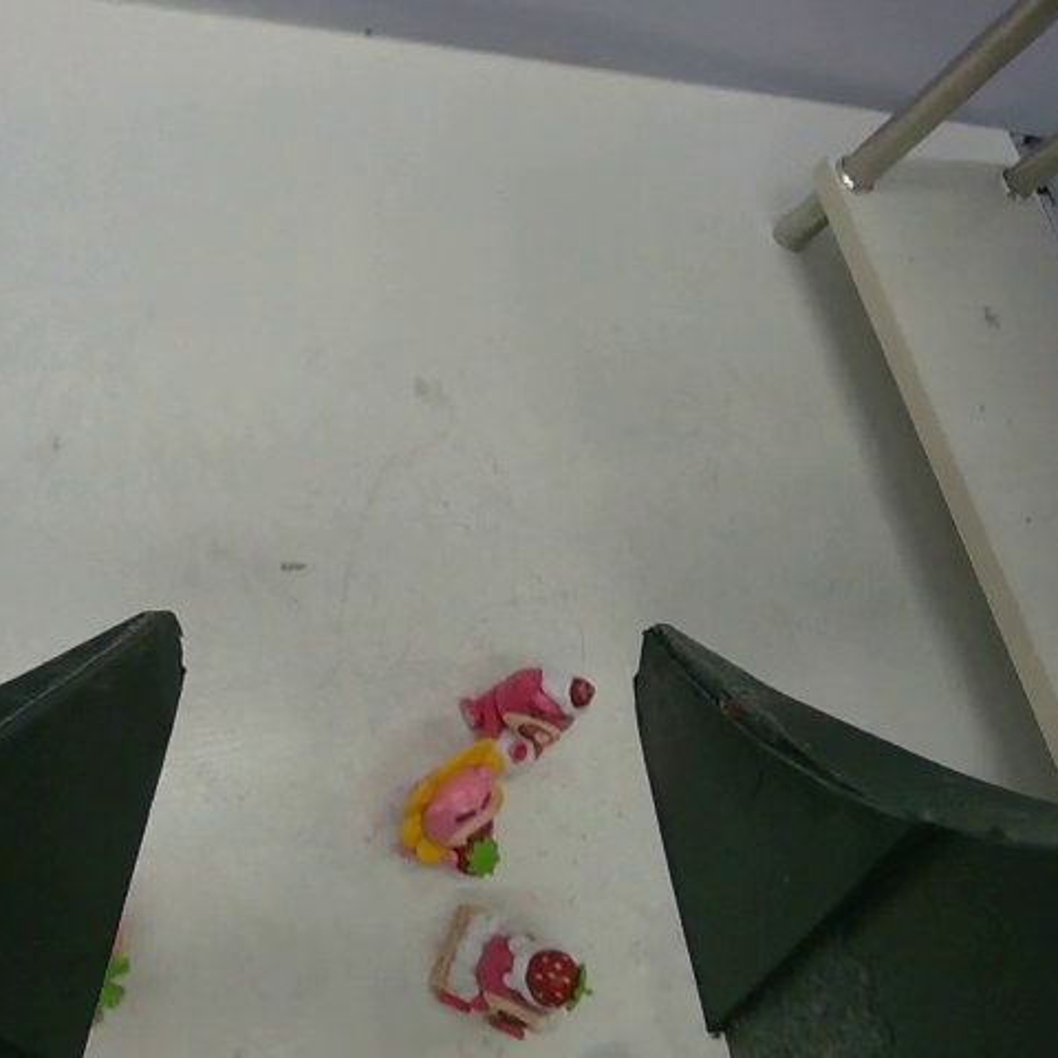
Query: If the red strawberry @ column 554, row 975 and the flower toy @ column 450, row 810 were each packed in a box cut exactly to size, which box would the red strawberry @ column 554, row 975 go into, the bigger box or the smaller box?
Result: The smaller box
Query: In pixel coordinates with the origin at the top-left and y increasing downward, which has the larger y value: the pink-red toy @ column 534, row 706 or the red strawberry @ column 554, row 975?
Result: The red strawberry
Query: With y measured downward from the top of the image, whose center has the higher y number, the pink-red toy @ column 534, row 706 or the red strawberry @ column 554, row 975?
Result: The red strawberry
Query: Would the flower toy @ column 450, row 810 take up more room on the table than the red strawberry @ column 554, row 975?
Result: Yes
